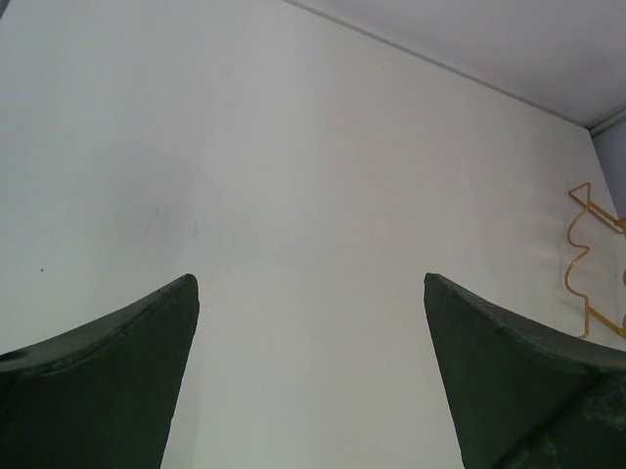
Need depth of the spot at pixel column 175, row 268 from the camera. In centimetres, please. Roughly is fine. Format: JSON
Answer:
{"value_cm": 40}
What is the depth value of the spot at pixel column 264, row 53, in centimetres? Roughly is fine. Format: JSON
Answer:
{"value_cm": 57}
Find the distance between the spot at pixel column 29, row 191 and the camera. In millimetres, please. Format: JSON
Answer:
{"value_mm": 371}
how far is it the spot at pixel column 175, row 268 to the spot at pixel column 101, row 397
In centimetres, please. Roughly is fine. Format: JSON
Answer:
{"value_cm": 34}
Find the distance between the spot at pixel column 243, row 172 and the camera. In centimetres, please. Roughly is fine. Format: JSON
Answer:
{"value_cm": 48}
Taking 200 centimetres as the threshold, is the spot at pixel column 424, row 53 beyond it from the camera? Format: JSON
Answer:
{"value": false}
